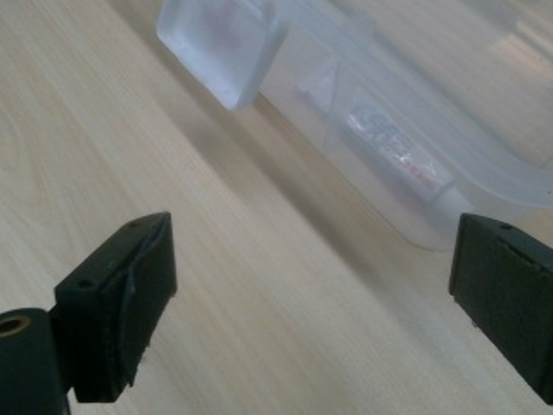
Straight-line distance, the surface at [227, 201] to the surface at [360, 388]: 12.2 centimetres.
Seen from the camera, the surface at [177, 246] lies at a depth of 21.2 centimetres.
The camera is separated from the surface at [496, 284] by 8.2 centimetres.
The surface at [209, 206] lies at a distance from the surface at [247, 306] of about 6.1 centimetres.
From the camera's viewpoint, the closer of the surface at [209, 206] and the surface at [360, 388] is the surface at [360, 388].
